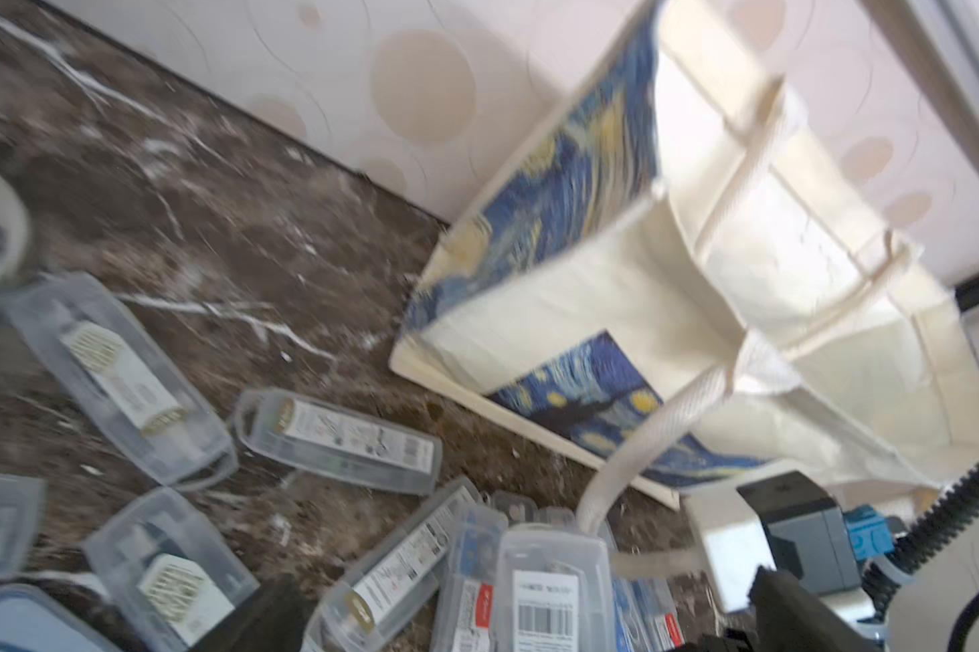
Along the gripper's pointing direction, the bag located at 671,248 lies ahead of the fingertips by 13.3 cm.
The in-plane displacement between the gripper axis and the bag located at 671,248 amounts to 6.5 cm right and 3.3 cm up.
